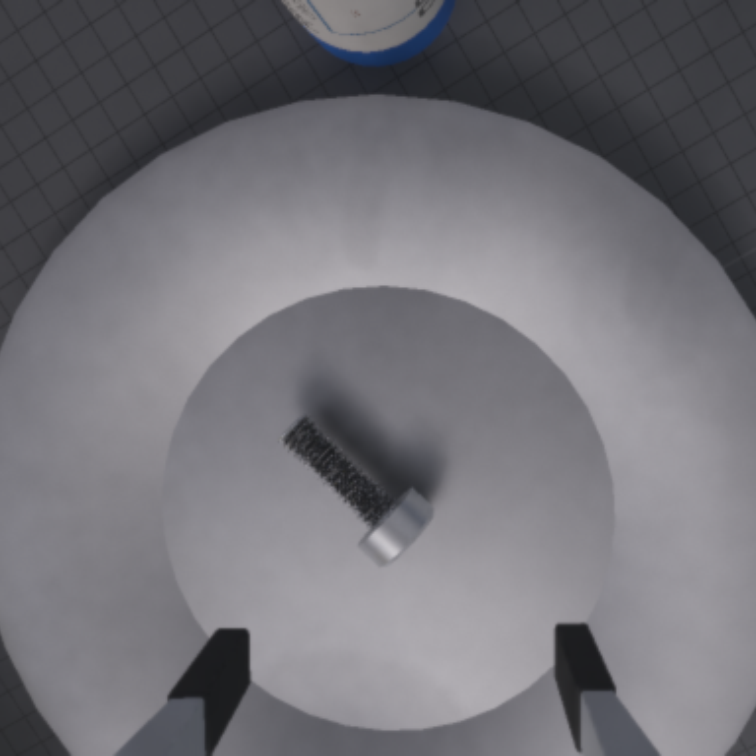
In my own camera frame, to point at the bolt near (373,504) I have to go up.
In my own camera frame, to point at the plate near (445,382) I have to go up.
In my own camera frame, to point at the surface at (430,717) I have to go down.
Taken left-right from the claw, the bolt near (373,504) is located 12 mm to the left.
